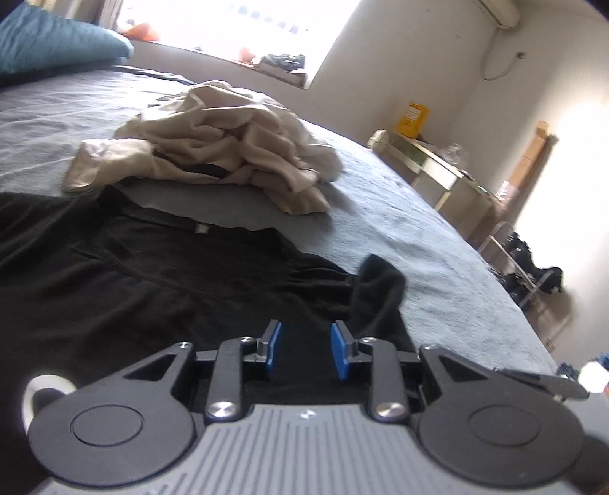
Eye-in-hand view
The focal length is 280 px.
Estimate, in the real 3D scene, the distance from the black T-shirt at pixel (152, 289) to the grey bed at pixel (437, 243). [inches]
About 22.2 in

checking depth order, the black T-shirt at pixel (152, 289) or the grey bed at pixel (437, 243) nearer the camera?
The black T-shirt

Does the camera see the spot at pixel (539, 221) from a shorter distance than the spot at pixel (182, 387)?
No

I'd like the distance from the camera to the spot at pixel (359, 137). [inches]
About 75.1 in

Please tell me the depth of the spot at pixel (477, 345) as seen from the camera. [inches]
About 12.8 in

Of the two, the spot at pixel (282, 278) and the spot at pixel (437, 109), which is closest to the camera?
The spot at pixel (282, 278)

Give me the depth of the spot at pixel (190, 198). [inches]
About 11.6 in

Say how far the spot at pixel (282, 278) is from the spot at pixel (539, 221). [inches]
About 68.5 in

